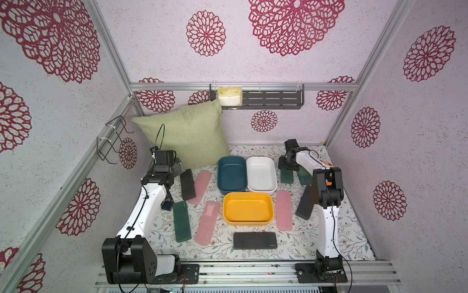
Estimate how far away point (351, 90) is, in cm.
96.9
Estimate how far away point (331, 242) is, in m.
0.651
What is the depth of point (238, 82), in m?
0.946
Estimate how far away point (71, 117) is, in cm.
62.8
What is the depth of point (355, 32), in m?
0.789
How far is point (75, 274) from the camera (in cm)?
64.5
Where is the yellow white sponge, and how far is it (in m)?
(229, 96), 0.917 m
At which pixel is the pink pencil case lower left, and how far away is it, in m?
(205, 229), 0.876 m
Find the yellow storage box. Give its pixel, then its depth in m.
(240, 208), 0.947 m
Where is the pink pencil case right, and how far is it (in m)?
(284, 219), 0.908 m
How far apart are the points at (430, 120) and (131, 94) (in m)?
1.281
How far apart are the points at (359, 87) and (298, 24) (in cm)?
46.0
